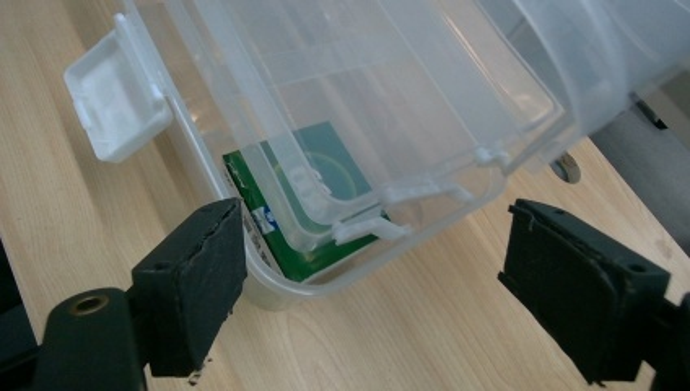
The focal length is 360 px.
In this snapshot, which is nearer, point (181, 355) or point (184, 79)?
point (181, 355)

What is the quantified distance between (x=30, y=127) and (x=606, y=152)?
184.6cm

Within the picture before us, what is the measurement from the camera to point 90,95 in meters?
0.209

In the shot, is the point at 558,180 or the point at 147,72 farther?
the point at 558,180

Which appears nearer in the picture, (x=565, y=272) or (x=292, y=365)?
(x=565, y=272)

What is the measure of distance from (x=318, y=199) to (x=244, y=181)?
0.138ft

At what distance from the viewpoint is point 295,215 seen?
0.642 ft

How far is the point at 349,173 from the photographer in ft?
0.741

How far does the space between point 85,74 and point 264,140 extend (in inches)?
4.56

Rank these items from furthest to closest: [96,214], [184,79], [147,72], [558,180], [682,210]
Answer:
1. [682,210]
2. [558,180]
3. [184,79]
4. [96,214]
5. [147,72]

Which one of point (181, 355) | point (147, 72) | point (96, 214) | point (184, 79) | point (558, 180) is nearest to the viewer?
point (181, 355)

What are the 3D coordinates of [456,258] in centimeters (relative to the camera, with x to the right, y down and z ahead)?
(10.2, 5.7, 32.0)

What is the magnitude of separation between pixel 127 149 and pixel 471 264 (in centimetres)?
28.2

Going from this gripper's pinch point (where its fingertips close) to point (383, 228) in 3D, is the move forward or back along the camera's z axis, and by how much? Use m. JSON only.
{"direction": "forward", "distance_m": 0.092}

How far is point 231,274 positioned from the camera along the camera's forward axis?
0.089 m

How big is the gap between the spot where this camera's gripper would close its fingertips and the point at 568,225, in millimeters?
53

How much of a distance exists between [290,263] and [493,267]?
8.75 inches

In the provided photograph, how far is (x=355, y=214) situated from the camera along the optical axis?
0.206 m

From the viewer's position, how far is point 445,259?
31.5 cm

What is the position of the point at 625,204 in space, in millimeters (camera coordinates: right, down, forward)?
(353, 12, 440)

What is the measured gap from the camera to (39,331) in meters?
0.196

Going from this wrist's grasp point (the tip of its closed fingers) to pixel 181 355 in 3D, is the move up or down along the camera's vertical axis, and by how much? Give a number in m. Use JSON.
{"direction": "down", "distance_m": 0.025}

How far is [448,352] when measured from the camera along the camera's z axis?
0.279 metres

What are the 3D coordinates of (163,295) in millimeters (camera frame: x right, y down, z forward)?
(-33, 18, 64)

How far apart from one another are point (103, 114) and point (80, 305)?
7.26 inches

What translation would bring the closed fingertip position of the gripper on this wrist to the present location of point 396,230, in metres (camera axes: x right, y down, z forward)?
(0.022, 0.014, 0.095)

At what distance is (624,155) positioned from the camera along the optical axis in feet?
5.050
